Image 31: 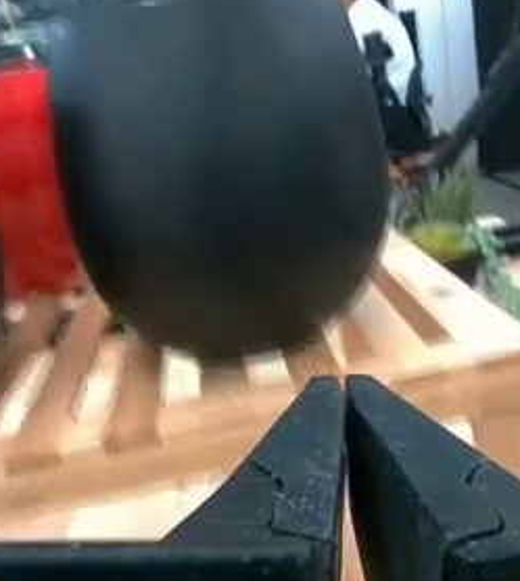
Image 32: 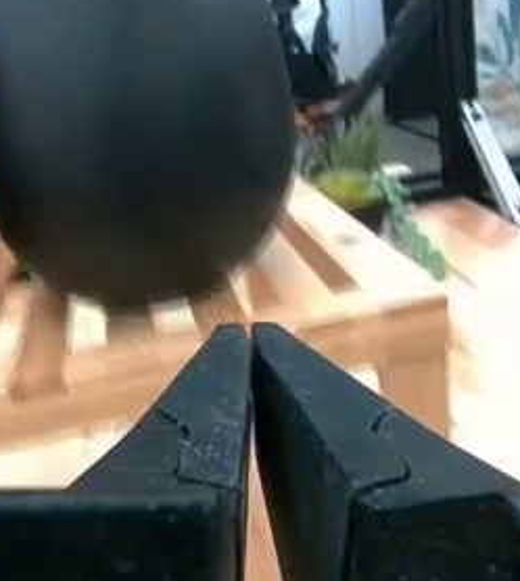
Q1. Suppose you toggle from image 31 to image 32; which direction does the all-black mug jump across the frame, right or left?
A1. left

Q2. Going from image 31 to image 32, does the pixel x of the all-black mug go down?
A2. yes

